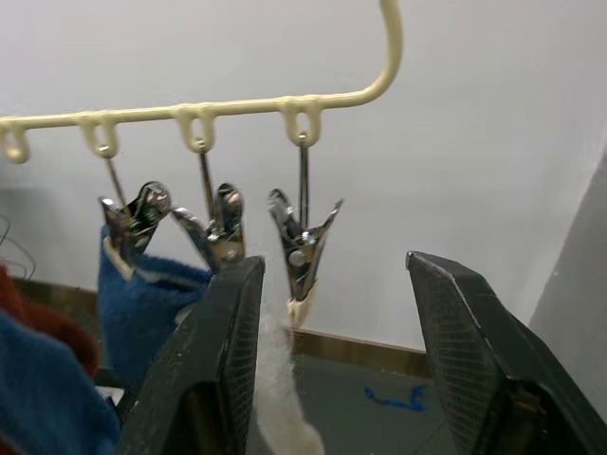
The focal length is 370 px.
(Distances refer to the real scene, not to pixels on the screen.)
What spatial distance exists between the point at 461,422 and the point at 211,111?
0.596ft

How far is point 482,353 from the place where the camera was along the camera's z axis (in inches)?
2.55

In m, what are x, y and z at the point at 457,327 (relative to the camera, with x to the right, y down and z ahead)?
(0.031, 0.021, 0.074)

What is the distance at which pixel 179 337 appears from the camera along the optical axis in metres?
0.07

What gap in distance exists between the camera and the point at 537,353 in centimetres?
6.3

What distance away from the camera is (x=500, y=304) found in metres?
0.07

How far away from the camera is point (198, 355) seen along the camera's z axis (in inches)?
2.50

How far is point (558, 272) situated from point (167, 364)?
0.90m

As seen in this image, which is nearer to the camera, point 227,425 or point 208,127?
point 227,425

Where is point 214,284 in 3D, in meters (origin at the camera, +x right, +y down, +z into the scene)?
(-0.020, 0.014, 0.081)

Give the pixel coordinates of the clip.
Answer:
[303,247]

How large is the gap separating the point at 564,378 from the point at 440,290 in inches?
1.12

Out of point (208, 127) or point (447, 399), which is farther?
point (208, 127)

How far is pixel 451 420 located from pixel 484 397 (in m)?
0.02

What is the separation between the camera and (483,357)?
6.4cm

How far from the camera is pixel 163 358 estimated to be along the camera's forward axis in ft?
0.21

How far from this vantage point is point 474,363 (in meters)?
0.07
